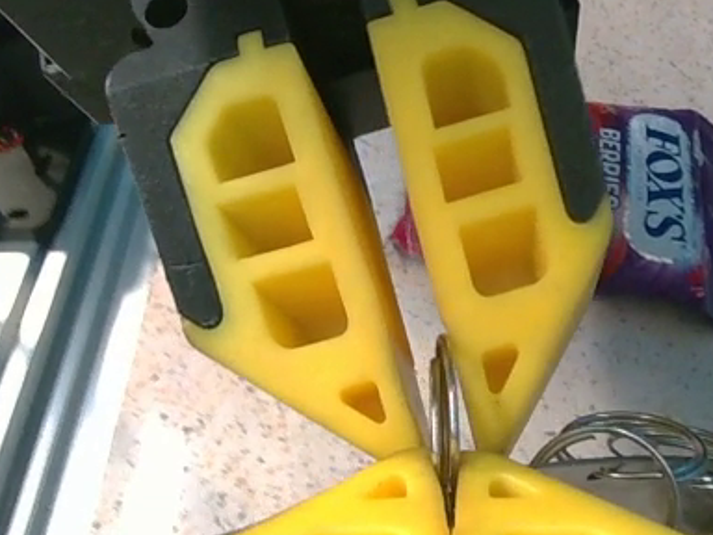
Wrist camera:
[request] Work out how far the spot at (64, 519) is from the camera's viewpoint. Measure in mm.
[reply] 309 mm.
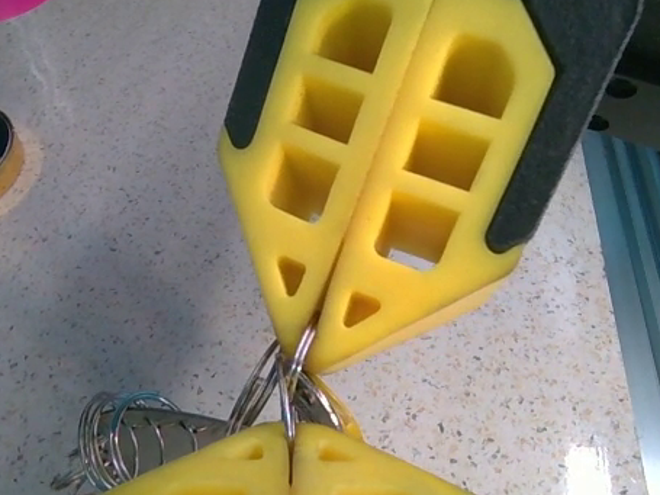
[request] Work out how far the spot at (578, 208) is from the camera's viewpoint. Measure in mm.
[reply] 404 mm.
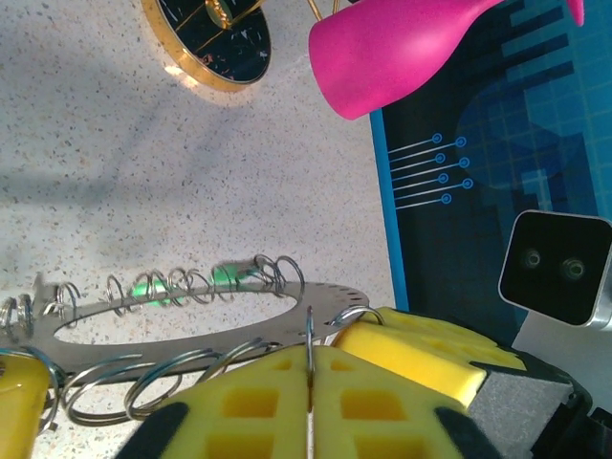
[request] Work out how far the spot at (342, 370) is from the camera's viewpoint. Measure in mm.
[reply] 76 mm.
